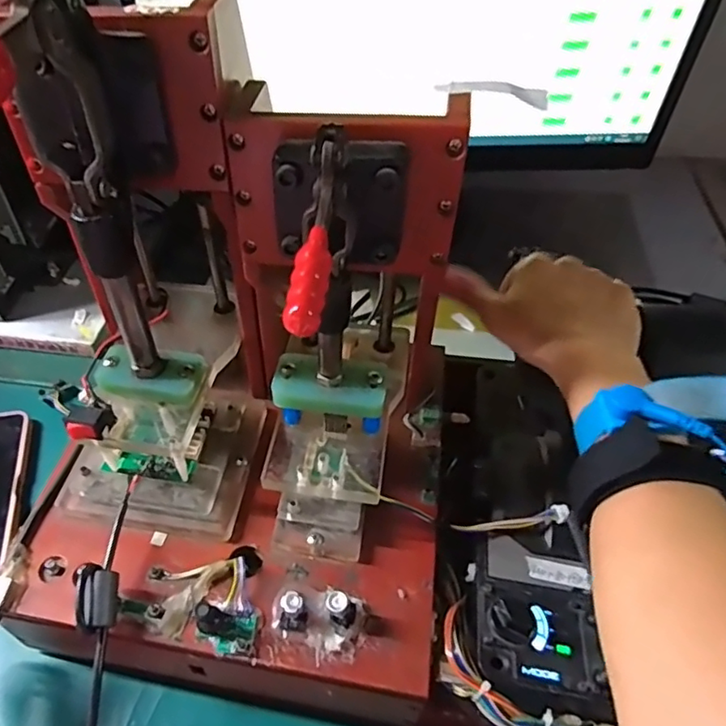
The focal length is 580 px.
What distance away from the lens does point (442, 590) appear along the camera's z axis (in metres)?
0.34

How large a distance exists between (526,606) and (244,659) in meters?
0.15

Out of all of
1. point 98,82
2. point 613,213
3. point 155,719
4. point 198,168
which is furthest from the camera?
point 613,213

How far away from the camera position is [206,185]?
0.901 ft

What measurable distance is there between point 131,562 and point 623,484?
0.837 ft

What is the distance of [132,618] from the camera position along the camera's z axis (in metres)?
0.29

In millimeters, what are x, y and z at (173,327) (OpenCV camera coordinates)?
(-126, -22, 369)

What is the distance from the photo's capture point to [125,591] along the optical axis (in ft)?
0.98

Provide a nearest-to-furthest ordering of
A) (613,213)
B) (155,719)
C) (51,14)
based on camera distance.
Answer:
(51,14), (155,719), (613,213)

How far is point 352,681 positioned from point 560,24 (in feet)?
1.81

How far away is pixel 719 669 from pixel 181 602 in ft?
0.78

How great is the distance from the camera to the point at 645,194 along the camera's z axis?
2.399ft

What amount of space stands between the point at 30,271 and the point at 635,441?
58.2 centimetres

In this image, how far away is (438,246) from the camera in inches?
11.54

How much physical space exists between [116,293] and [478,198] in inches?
20.85

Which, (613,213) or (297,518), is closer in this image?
(297,518)

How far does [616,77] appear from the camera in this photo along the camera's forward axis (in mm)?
580

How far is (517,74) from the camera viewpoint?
584 millimetres

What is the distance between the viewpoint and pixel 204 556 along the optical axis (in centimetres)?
32.4

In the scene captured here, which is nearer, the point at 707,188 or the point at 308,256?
the point at 308,256

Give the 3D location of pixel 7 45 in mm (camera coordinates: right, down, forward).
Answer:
(-117, -103, 181)

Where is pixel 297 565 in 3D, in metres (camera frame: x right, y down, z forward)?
(-0.039, 0.117, 0.322)

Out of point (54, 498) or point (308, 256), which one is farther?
point (54, 498)
